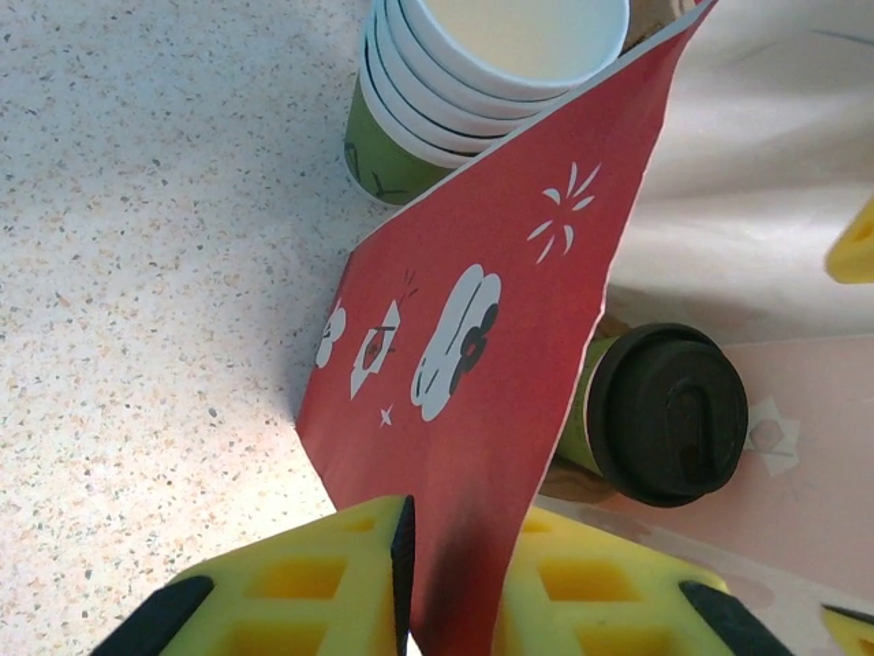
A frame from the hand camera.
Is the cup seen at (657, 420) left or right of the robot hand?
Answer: Easy: right.
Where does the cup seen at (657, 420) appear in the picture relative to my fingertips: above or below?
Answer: In the picture, the cup seen at (657, 420) is above the fingertips.
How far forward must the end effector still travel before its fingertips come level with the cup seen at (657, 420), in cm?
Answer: I'd say 12.8 centimetres.
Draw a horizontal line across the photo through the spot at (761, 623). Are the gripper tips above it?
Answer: Yes.
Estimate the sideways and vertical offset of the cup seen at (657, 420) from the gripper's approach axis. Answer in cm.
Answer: It's 9.6 centimetres right and 7.3 centimetres down.
